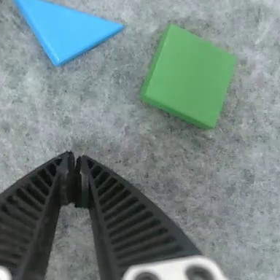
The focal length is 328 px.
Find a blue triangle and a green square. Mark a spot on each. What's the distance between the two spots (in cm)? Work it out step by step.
Blue triangle: pixel (64, 30), depth ≈ 13.6 cm
Green square: pixel (190, 75), depth ≈ 14.3 cm
Offset in the image plane ≈ 5.6 cm
Depth offset = 14.3 - 13.6 = 0.7 cm
Distance = √(offset in the image plane² + depth offset²) = √(5.6² + 0.7²) = 5.6 cm
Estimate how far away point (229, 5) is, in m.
0.162
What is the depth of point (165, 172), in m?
0.146
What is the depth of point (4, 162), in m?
0.133
